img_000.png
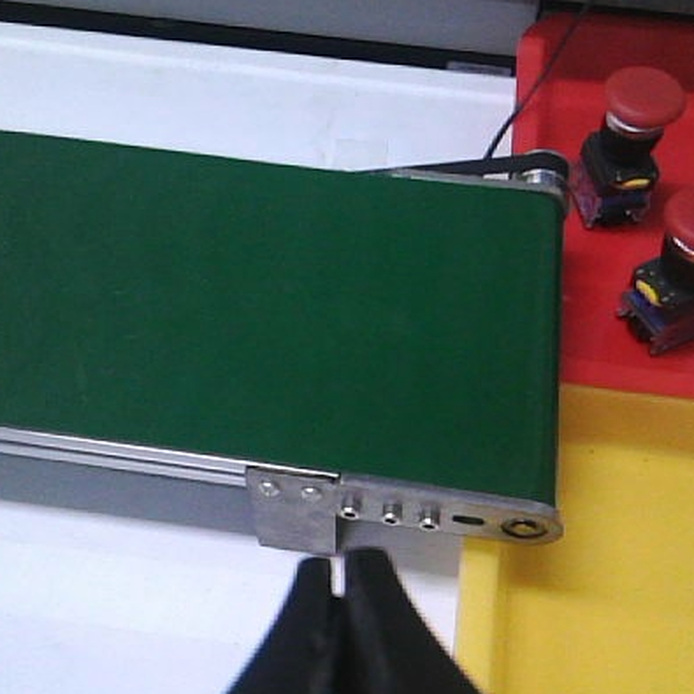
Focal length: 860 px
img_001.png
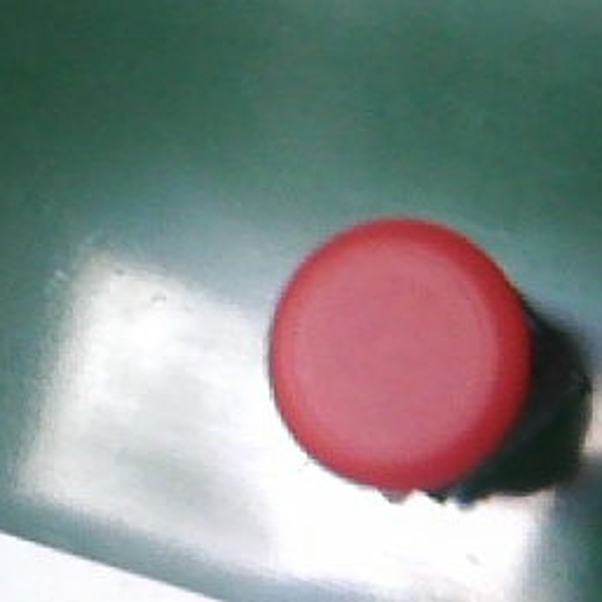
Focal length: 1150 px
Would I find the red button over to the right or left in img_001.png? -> right
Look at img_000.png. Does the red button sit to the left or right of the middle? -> right
